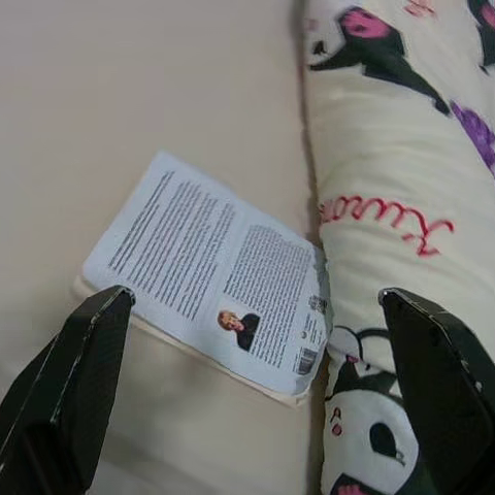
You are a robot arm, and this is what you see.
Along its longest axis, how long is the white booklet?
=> 0.174 m
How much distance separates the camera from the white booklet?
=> 0.295 m
